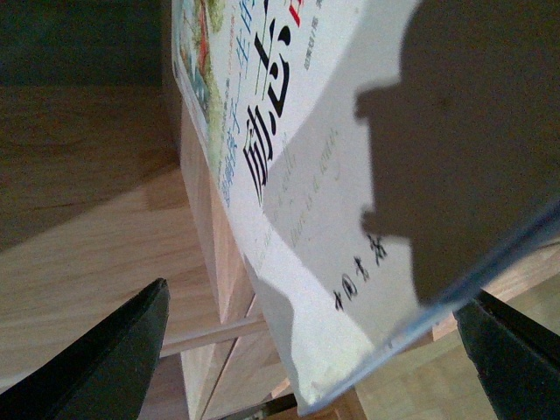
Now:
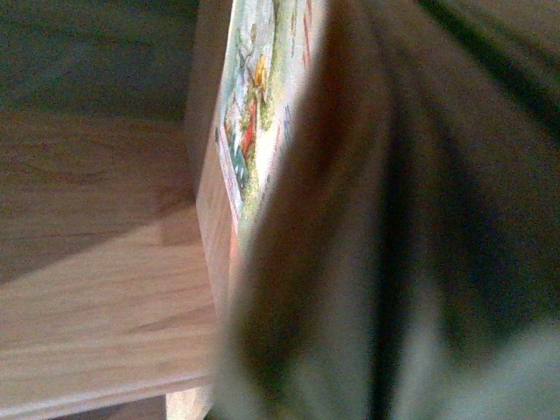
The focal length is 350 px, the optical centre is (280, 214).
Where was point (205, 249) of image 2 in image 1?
[192, 210]
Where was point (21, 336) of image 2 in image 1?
[8, 309]
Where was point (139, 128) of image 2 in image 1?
[116, 93]
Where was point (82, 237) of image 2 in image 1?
[64, 208]
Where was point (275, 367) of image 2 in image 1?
on the gripper
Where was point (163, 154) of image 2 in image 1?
[143, 118]
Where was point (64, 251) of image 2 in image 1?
[46, 223]
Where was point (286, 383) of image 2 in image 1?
on the gripper
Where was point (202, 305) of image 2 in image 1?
[193, 267]
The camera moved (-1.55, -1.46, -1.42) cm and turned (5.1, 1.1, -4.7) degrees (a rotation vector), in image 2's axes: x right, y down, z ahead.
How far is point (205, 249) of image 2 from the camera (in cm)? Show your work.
Match in image 1: (192, 210)
Lens distortion: small
With the camera's turn undone = (192, 210) rotated by (-5.1, -1.1, 4.7) degrees = (184, 234)
Shift in x = 184 - 205 = -21 px
Pixels from centre = 184 - 280 = -96 px
Depth = (focal length * move right - pixels from centre * move ahead) / shift = (350 * (-1.55) - (-96) * (-1.42)) / (-21) = (-542.5 - 136.32) / (-21) = -678.82 / (-21) = 32.3 cm
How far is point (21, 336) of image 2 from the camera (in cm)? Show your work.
Match in image 1: (8, 309)
Lens distortion: small
With the camera's turn undone = (8, 309) rotated by (-5.1, -1.1, 4.7) degrees = (-19, 321)
Shift in x = -19 - 21 = -40 px
Pixels from centre = -19 - 280 = -299 px
Depth = (focal length * move right - pixels from centre * move ahead) / shift = (350 * (-1.55) - (-299) * (-1.42)) / (-40) = (-542.5 - 424.58) / (-40) = -967.08 / (-40) = 24.2 cm
